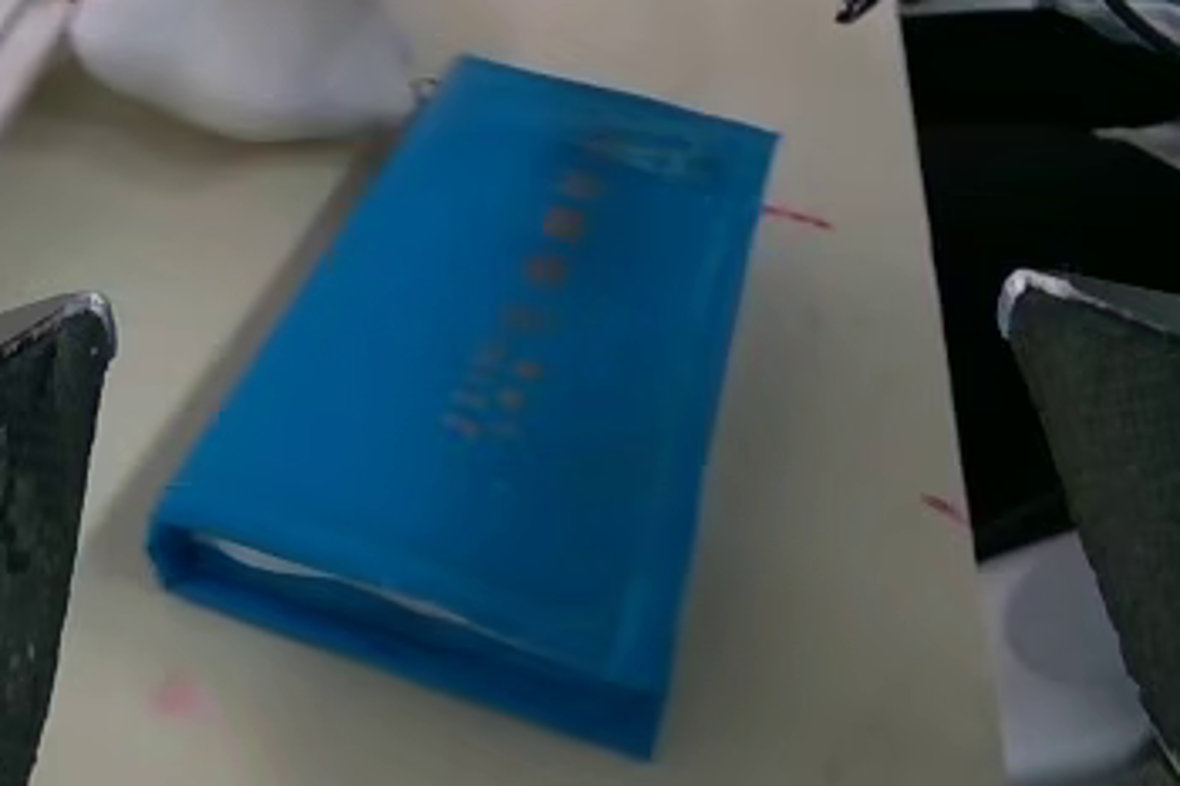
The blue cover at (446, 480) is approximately 0.081 metres in width.
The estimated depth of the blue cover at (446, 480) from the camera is 0.221 metres.
